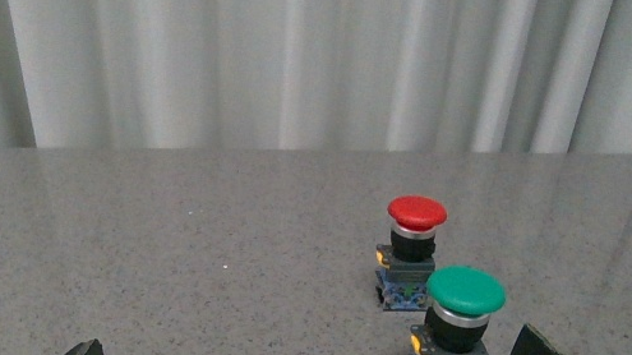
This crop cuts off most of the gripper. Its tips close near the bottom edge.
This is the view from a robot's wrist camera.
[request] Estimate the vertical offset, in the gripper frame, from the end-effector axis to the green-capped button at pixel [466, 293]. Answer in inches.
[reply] Shift 3.2 in down.
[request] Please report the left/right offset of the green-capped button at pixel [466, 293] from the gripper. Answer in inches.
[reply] 4.0 in right, more or less.
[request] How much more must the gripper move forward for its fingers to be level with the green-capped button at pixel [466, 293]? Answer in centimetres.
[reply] 13.3 cm more.
